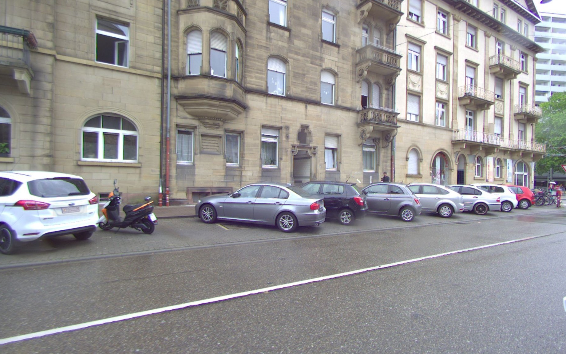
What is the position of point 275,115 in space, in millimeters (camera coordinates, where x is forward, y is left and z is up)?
(16067, 420, 3112)

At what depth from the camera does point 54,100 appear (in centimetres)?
1115

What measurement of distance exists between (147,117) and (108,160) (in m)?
2.29

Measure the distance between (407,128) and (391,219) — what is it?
1205cm

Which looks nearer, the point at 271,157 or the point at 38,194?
the point at 38,194

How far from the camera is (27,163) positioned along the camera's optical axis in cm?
1045

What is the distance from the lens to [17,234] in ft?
19.2

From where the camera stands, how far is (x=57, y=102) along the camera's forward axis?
36.7 feet

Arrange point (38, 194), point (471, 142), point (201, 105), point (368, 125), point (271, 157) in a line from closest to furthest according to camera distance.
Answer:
1. point (38, 194)
2. point (201, 105)
3. point (271, 157)
4. point (368, 125)
5. point (471, 142)

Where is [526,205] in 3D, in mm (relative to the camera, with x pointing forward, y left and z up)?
(19236, -15518, -1756)

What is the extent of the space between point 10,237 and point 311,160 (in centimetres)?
1369

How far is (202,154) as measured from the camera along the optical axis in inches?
552

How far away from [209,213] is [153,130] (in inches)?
208

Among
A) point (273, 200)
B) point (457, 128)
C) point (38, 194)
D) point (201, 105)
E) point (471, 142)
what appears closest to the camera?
point (38, 194)

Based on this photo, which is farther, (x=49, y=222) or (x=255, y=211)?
(x=255, y=211)

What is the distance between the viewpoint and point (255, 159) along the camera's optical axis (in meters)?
15.4

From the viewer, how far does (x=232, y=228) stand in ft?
29.9

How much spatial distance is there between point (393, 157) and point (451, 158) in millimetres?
7341

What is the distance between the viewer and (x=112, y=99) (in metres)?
12.1

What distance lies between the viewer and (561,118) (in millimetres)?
61619

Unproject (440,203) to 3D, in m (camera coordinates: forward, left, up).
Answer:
(13.96, -7.28, -1.17)

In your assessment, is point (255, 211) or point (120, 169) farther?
point (120, 169)

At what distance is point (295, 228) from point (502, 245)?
212 inches
